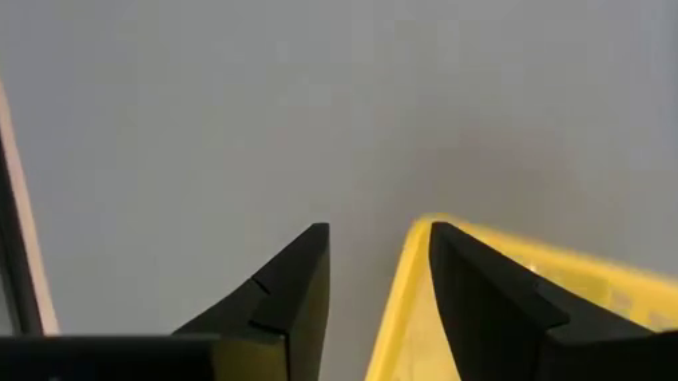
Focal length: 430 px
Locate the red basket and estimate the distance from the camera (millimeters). Red basket not visible.
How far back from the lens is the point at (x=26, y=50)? 244 millimetres.
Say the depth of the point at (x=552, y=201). 207 millimetres.
